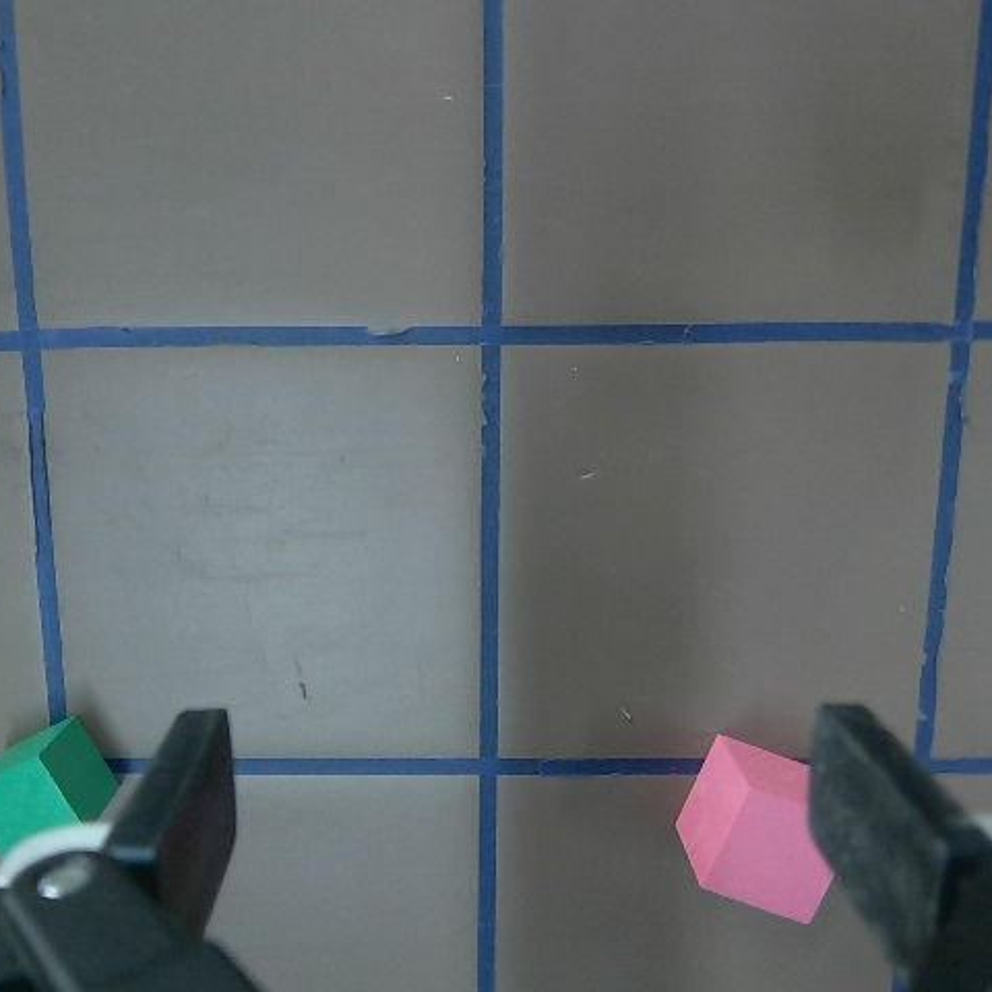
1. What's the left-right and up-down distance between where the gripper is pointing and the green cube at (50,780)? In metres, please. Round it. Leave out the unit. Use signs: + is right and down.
[-0.22, 0.17]
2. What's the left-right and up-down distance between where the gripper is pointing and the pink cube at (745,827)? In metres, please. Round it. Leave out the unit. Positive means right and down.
[0.12, 0.18]
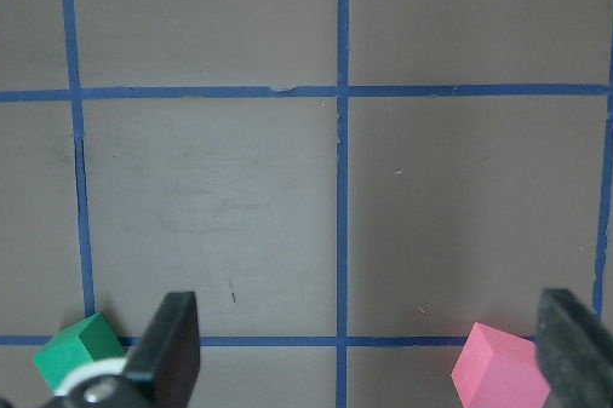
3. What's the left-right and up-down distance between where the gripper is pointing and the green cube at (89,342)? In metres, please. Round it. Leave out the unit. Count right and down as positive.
[-0.23, 0.18]
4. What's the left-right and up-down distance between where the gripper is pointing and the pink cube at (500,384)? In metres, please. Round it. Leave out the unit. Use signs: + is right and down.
[0.13, 0.21]
